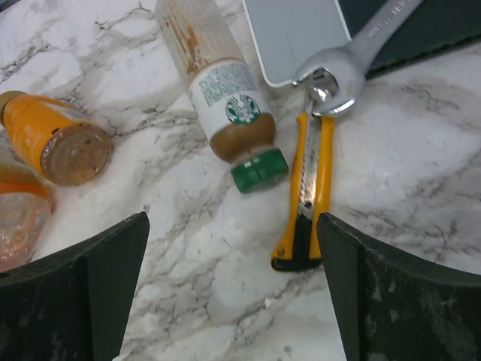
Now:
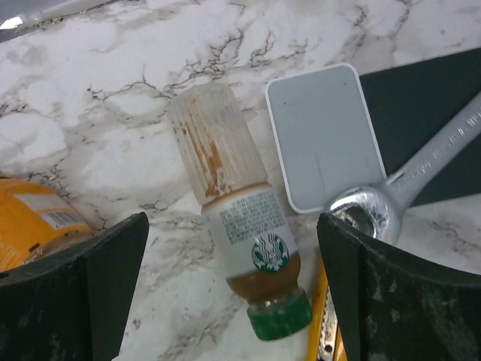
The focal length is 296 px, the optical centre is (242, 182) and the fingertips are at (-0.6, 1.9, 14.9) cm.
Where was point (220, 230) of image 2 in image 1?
[200, 97]
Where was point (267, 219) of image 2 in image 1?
[239, 83]
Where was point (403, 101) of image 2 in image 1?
out of view
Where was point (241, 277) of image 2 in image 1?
[219, 134]
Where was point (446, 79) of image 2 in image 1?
out of view
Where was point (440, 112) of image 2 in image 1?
out of view
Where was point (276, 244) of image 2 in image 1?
[247, 102]
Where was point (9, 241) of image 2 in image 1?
[37, 129]
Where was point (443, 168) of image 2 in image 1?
[403, 23]
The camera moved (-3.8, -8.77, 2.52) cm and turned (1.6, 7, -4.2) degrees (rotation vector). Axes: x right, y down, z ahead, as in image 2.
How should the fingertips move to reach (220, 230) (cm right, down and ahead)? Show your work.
Same point in image 1: (200, 97)
Lens distortion: small
With the camera's turn undone = (200, 97) rotated by (-1.6, -7, 4.2) degrees = (169, 100)
Disparity in y = 100 - 230 = -130 px
Pixels from centre = 100 - 182 = -82 px
Depth = (focal length · move down - pixels from centre · move ahead) / disparity = (296 · (-8.77) - (-82) · 2.52) / (-130) = (-2595.92 - (-206.64)) / (-130) = -2389.28 / (-130) = 18.4 cm
Right of the camera = (x - centre x) · depth / focal length = (220 - 242) · 18.4 / 296 = -1.4 cm
Down from the camera = (y - centre y) · depth / focal length = (230 - 182) · 18.4 / 296 = 3.0 cm
From the fingertips = (right, down, depth) - fingertips = (-1.4, 3.0, 18.4) - (-0.6, 1.9, 14.9) = (-0.8, 1.1, 3.5) cm
Between the fingers? no
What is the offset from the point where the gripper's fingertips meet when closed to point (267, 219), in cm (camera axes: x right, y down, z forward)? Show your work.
Same point in image 1: (239, 83)
Lens distortion: small
With the camera's turn undone = (239, 83) rotated by (-1.6, -7, 4.2) degrees = (210, 90)
Disparity in y = 90 - 219 = -129 px
Pixels from centre = 90 - 182 = -92 px
Depth = (focal length · move down - pixels from centre · move ahead) / disparity = (296 · (-8.77) - (-92) · 2.52) / (-129) = (-2595.92 - (-231.84)) / (-129) = -2364.08 / (-129) = 18.3 cm
Right of the camera = (x - centre x) · depth / focal length = (267 - 242) · 18.3 / 296 = 1.5 cm
Down from the camera = (y - centre y) · depth / focal length = (219 - 182) · 18.3 / 296 = 2.3 cm
From the fingertips = (right, down, depth) - fingertips = (1.5, 2.3, 18.3) - (-0.6, 1.9, 14.9) = (2.1, 0.4, 3.4) cm
Between the fingers? no
